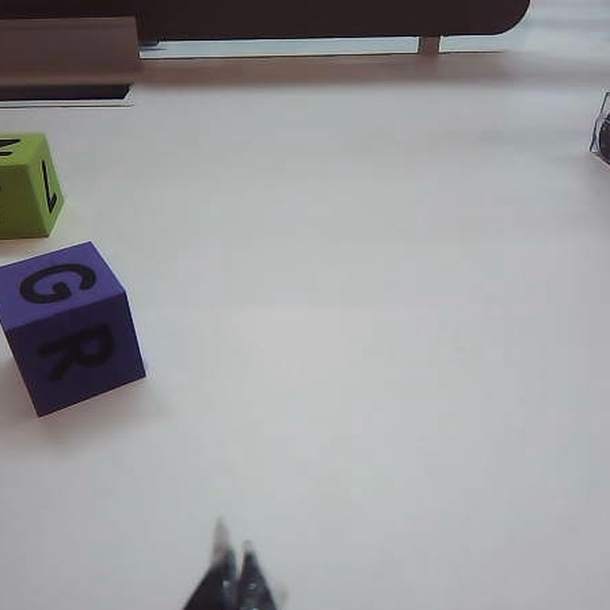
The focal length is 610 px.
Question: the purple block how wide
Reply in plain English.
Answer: I'd estimate 5.0cm.

